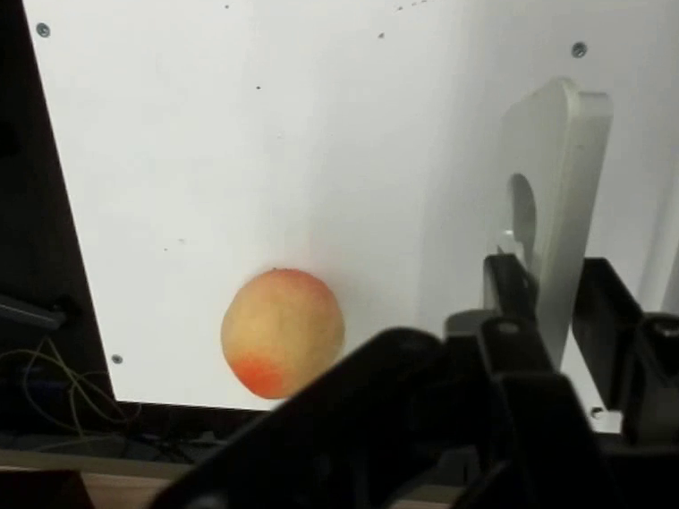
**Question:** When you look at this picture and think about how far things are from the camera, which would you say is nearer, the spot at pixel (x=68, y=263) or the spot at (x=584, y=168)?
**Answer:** spot at (x=584, y=168)

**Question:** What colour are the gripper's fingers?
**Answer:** Black

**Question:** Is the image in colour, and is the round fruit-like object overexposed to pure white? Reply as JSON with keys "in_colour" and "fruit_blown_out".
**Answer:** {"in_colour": true, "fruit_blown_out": false}

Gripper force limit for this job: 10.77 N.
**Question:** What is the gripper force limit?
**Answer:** The gripper force limit is 10.77 N.

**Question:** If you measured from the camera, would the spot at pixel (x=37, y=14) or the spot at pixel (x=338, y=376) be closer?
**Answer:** spot at pixel (x=338, y=376)

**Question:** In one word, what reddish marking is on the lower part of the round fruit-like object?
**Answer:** Blotch

